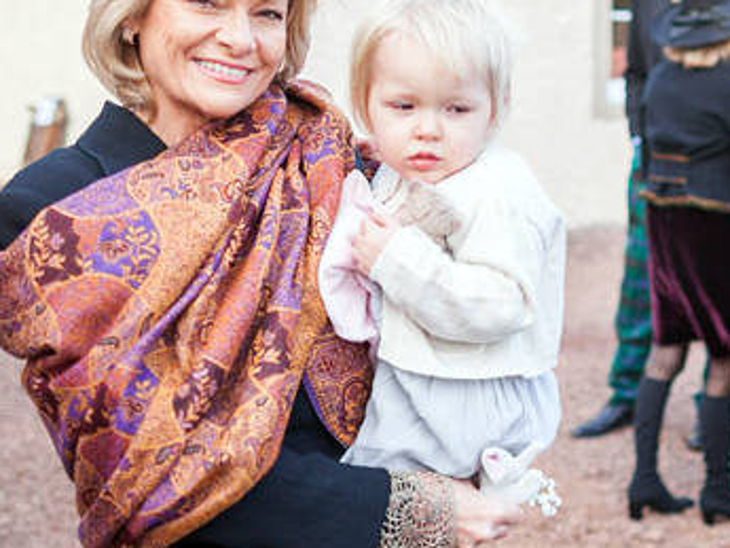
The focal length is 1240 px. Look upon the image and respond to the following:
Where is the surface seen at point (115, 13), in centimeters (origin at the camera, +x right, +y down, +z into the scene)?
(-31, -33, 156)

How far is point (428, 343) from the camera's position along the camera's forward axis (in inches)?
61.2

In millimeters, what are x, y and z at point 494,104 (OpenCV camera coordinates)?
(176, -230, 1662)

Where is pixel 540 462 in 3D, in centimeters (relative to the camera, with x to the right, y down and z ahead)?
(72, 77, 507)

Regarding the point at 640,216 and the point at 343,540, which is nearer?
the point at 343,540

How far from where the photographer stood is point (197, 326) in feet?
4.66

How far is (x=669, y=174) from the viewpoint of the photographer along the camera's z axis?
4.29 meters

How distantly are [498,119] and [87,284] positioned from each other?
0.61 metres

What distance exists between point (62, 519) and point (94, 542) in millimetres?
3369

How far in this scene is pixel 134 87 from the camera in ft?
5.29

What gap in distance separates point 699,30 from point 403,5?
2712mm

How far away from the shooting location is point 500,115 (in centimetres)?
170

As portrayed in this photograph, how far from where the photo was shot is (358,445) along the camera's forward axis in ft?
5.26

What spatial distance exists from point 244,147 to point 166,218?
15 centimetres

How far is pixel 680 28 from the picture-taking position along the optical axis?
4.14 metres

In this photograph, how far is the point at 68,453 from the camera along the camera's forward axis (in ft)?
4.81

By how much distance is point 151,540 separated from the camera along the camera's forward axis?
4.65ft

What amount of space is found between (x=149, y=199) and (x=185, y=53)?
0.72 feet

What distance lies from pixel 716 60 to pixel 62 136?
9.16m
